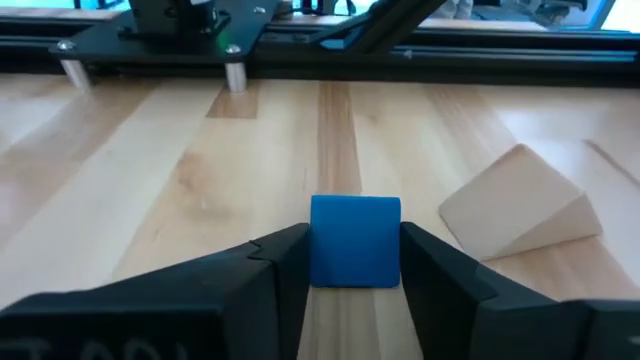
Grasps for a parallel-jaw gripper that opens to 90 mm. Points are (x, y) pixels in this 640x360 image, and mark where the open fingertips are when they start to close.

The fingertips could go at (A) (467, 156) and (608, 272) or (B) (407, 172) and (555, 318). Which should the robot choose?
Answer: A

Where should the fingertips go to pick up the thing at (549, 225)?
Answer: [[480, 163], [577, 259]]

